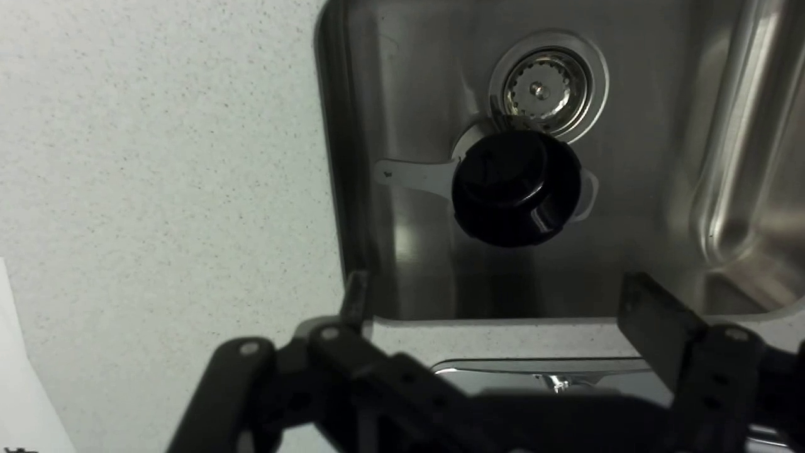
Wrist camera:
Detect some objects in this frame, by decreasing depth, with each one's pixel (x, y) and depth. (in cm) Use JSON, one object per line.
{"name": "black bowl", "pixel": [510, 189], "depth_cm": 48.6}
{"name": "stainless steel sink", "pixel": [695, 146], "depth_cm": 46.2}
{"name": "metal sink strainer", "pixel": [555, 83], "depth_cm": 46.2}
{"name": "stainless steel sink", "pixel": [634, 377], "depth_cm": 39.3}

